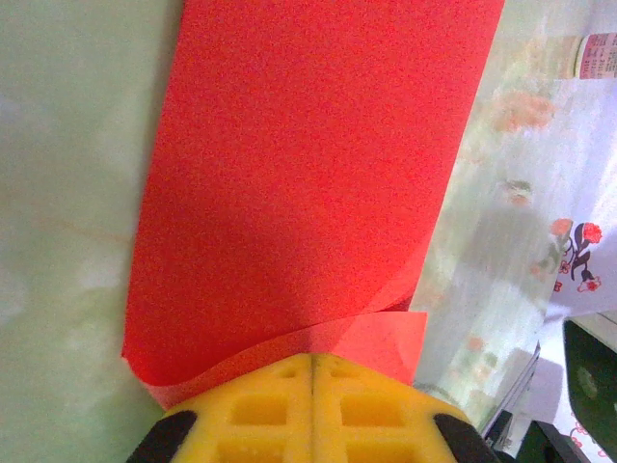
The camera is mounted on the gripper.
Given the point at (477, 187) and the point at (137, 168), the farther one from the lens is the point at (477, 187).
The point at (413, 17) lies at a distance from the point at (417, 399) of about 86 millimetres.
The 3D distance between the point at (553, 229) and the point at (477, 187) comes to 287 millimetres.
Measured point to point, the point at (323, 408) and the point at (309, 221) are 37 millimetres apart.
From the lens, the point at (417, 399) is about 68 millimetres away.
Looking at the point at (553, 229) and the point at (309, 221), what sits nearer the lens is the point at (309, 221).
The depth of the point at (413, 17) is 92 millimetres.
